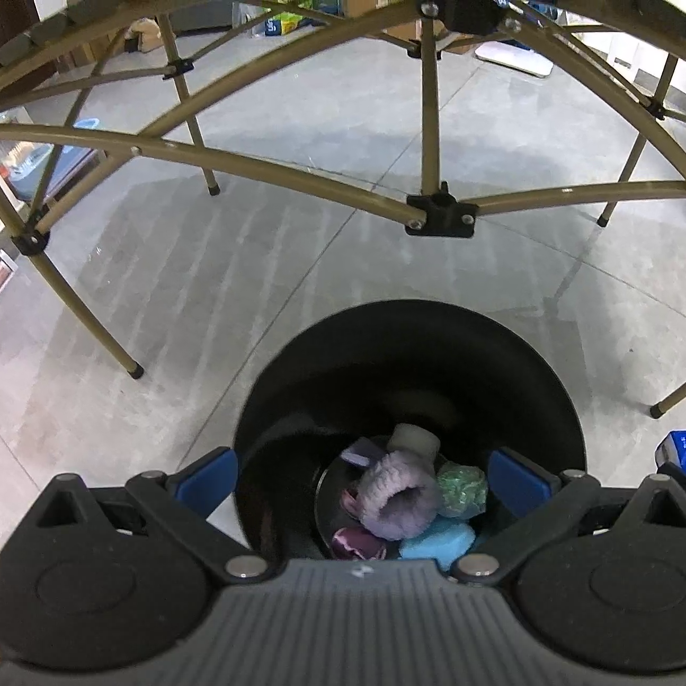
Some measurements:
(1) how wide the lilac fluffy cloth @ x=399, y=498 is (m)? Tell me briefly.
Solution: Roughly 0.081 m.
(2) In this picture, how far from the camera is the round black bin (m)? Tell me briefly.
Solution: It's 0.323 m away.
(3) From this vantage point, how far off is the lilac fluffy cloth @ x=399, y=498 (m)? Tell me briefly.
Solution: Maybe 0.376 m.
